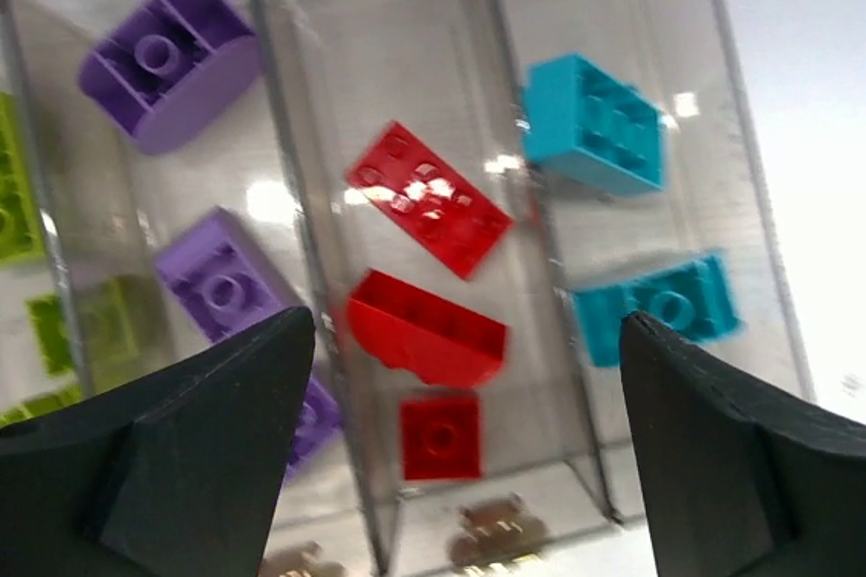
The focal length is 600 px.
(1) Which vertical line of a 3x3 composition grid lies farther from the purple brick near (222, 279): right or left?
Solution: right
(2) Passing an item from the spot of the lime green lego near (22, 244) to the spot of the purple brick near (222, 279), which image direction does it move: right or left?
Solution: right
